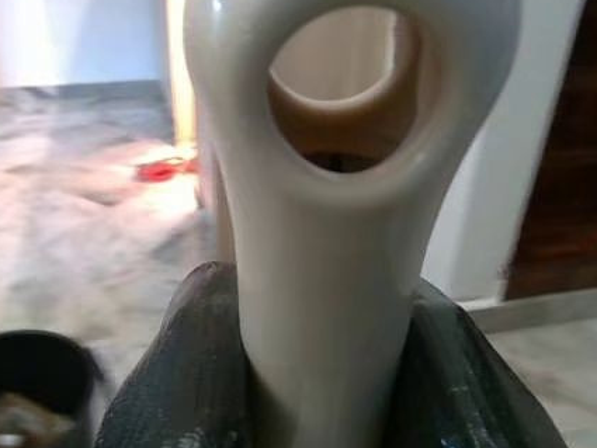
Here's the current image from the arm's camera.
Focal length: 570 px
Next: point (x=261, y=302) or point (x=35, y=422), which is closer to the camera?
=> point (x=261, y=302)
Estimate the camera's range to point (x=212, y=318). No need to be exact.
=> approximately 7 centimeters
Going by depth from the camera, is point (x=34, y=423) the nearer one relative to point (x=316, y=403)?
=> no
